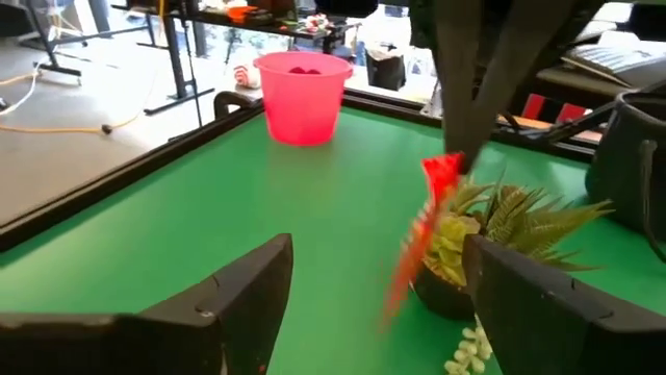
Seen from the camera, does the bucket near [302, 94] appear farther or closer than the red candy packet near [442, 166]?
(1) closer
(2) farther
2
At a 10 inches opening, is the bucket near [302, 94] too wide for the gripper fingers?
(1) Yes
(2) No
2
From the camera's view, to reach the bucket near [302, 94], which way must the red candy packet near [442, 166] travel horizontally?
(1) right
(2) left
2
